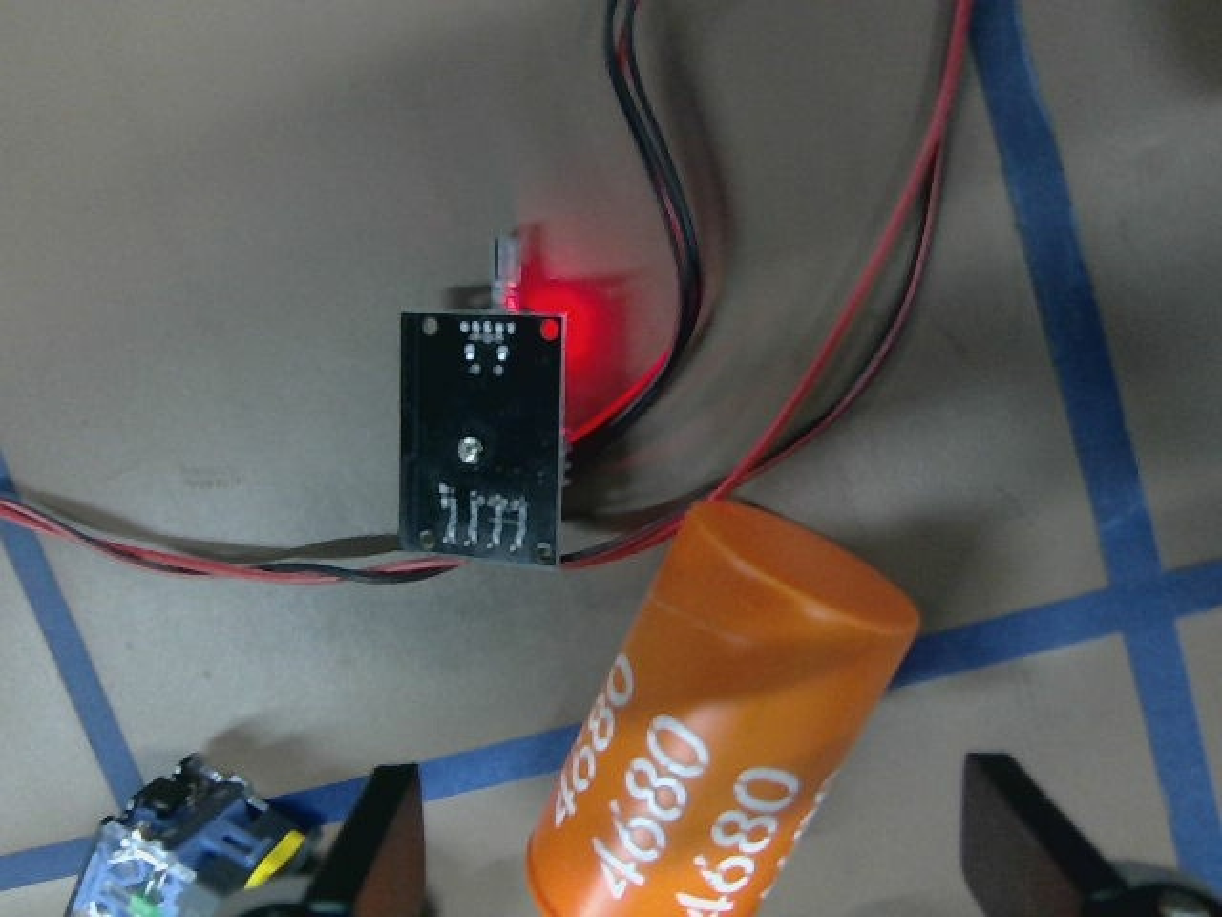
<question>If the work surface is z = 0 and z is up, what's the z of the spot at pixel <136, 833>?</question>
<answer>about 0.024 meters</answer>
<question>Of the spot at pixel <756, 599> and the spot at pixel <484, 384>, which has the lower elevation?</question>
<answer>the spot at pixel <484, 384></answer>
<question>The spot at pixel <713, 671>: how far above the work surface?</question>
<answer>about 0.041 meters</answer>
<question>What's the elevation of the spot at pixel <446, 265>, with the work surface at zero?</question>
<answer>about 0.000 meters</answer>
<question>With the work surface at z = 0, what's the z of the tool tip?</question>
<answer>about 0.041 meters</answer>
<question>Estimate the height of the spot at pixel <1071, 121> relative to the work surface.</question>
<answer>about 0.000 meters</answer>
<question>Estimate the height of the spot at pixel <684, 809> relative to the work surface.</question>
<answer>about 0.041 meters</answer>
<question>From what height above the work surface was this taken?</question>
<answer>about 0.187 meters</answer>
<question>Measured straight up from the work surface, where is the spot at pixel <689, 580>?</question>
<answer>about 0.033 meters</answer>
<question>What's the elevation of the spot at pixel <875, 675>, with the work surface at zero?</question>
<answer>about 0.034 meters</answer>
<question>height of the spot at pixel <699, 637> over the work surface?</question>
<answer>about 0.039 meters</answer>
